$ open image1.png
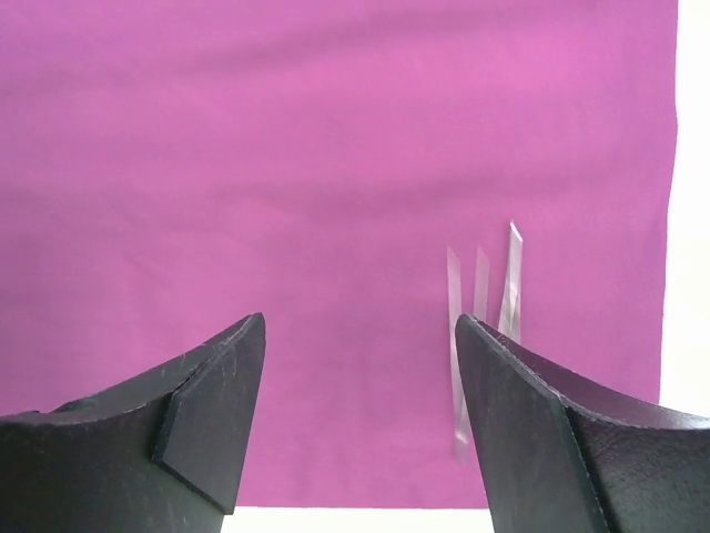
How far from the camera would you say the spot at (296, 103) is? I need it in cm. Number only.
25.2
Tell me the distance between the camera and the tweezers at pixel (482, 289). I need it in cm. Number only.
25.9
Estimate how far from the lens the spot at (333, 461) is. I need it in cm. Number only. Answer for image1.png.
28.8
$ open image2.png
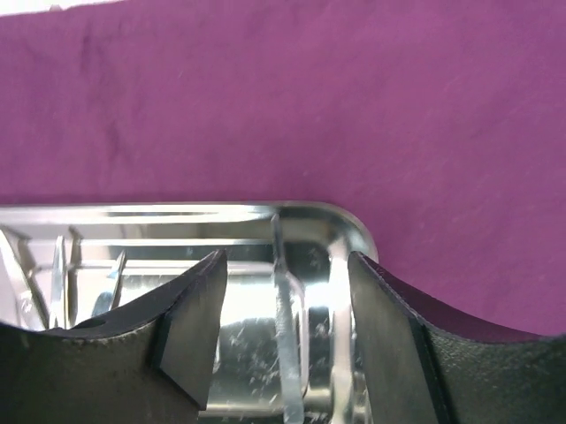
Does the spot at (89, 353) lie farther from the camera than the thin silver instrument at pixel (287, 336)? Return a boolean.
false
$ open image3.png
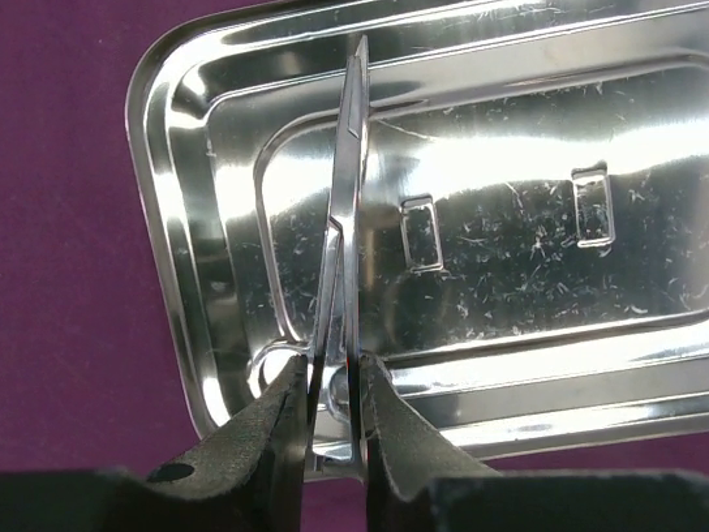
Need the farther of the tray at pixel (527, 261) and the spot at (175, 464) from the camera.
tray at pixel (527, 261)
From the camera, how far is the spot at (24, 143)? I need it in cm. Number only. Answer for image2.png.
18.7
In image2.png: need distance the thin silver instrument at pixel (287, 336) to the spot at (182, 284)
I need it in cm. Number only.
10.8
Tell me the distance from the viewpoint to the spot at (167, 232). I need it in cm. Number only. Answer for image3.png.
18.5
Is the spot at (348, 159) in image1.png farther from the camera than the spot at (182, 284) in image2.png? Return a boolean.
true
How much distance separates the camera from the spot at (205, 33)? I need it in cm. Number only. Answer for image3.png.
17.5
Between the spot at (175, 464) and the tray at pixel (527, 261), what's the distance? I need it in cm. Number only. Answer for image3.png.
13.9
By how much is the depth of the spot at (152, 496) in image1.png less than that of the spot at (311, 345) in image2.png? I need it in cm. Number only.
12.4
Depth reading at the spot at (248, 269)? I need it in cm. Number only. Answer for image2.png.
19.0
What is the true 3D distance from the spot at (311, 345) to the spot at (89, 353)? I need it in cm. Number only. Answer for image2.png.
16.2
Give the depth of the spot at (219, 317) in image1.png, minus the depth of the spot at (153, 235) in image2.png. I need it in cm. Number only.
8.8
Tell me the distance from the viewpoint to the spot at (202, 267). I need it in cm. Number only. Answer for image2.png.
12.0
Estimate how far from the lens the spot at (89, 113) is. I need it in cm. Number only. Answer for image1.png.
26.4
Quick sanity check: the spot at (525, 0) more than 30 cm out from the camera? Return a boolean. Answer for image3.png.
false
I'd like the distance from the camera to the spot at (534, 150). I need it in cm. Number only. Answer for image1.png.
24.4
